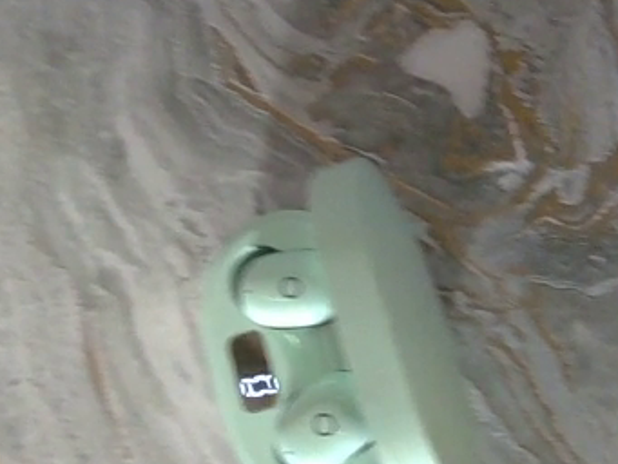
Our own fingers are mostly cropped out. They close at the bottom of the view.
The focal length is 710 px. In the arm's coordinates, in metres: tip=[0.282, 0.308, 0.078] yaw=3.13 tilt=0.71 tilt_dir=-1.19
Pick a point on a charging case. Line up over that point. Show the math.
Charging case: at (276, 443)
Where the gripper would land: (409, 401)
Error right in the picture ≈ -0.023 m
Error up in the picture ≈ -0.006 m
Picture right, in the arm's axes = (cos(yaw), sin(yaw)) = (cos(3.13), sin(3.13)) = (-1.000, 0.012)
Picture up, in the arm's axes = (-sin(yaw), cos(yaw)) = (-0.012, -1.000)
Move = error right · picture right + error up · picture up = -0.023 · (-1.000, 0.012) + (-0.006) · (-0.012, -1.000) = (0.023, 0.006) m
Target = tip + move = (0.282, 0.308) + (0.023, 0.006) = (0.305, 0.314) m
Distance to move = √(0.023² + 0.006²) = 0.024 m
Lined up before moving (within 0.02 m)? 0.024 ≥ 0.02, so no
